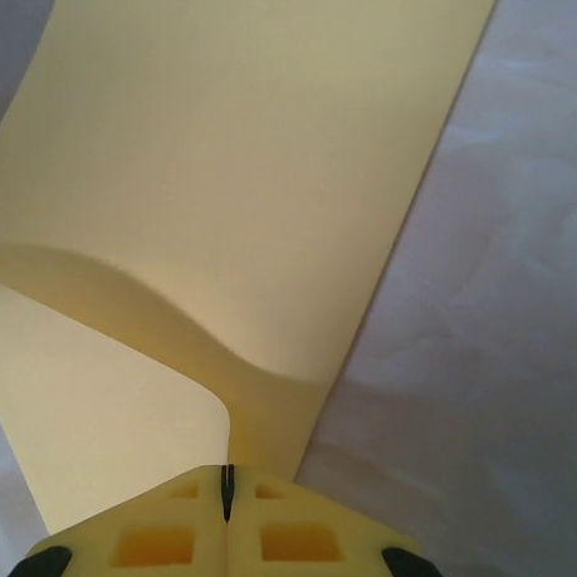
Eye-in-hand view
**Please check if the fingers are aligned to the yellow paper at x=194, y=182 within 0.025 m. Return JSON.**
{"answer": false}

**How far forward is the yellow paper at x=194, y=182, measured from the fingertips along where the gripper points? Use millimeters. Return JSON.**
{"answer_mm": 51}

